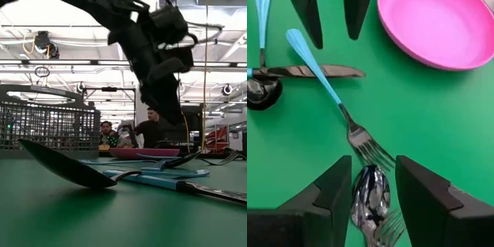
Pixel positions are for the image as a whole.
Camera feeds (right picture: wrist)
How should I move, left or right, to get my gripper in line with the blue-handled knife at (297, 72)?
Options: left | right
left
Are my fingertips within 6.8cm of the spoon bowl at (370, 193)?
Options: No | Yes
No
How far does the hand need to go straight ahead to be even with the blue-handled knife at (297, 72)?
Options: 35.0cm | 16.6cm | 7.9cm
16.6cm
